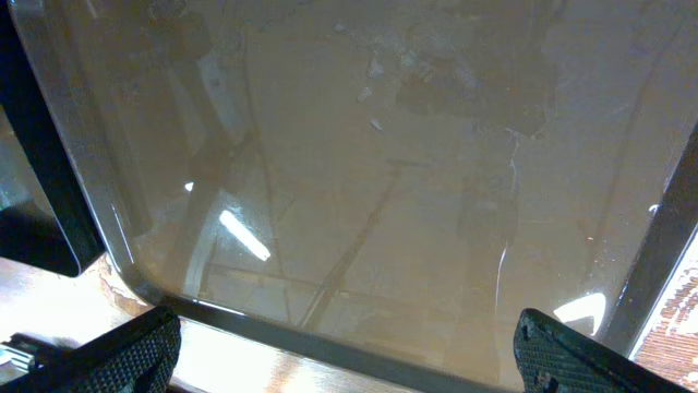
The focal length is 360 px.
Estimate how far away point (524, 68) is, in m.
0.166
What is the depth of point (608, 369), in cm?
6.3
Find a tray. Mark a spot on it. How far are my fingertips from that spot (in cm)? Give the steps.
Where the fingertips would meet: pixel (345, 325), depth ≈ 9.5 cm
Tray: pixel (381, 163), depth ≈ 21.2 cm
Forward = object depth − fingertip depth = 21.2 − 9.5 = 11.7 cm
Right of the fingertips ≈ 2.1 cm
Down from the fingertips ≈ -5.4 cm
Total distance = √(forward² + right² + down²) = √(11.7² + 2.1² + (-5.4)²) = 13.1 cm
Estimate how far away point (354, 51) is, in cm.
18.9
